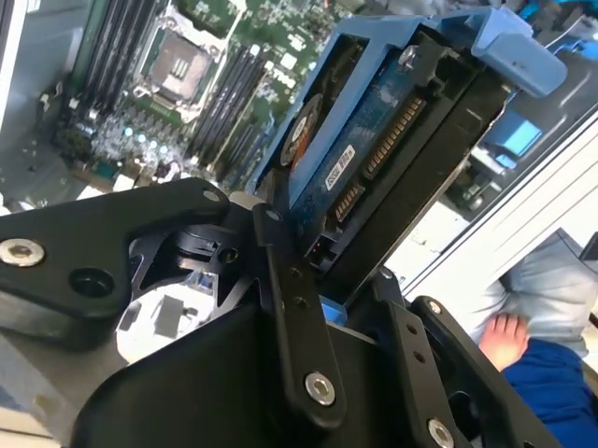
more distant: the surface at (148, 73) or the surface at (89, 233) = the surface at (148, 73)
distance camera to the surface at (473, 131) = 94 mm
depth reading for the surface at (25, 61) = 288 mm
greater camera distance (the surface at (344, 248), the surface at (253, 329)) = the surface at (344, 248)
range to the surface at (226, 373) = 69 mm
